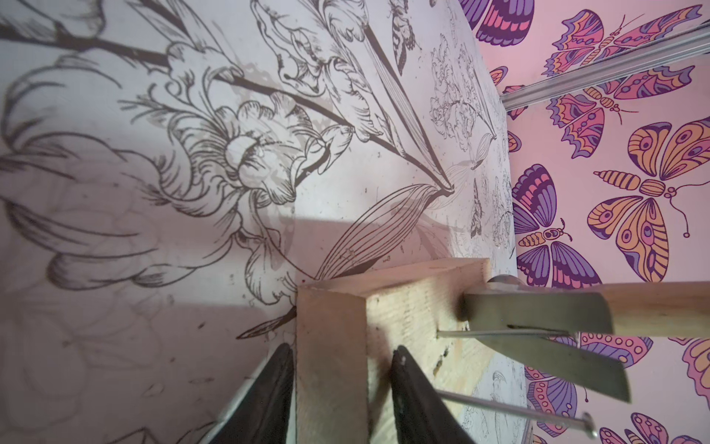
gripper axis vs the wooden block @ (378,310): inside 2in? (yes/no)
yes
